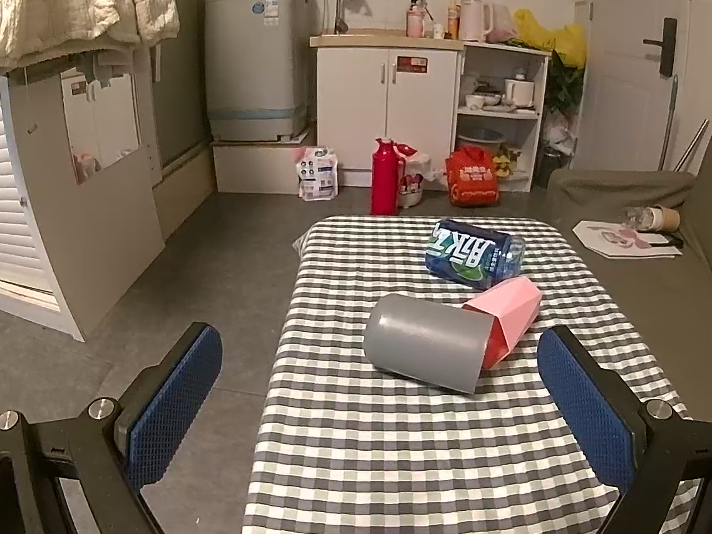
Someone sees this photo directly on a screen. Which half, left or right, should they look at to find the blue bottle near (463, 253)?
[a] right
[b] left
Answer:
a
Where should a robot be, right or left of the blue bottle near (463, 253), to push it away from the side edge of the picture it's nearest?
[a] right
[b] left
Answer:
a
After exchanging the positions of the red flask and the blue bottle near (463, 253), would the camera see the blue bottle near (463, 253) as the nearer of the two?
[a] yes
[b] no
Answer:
b
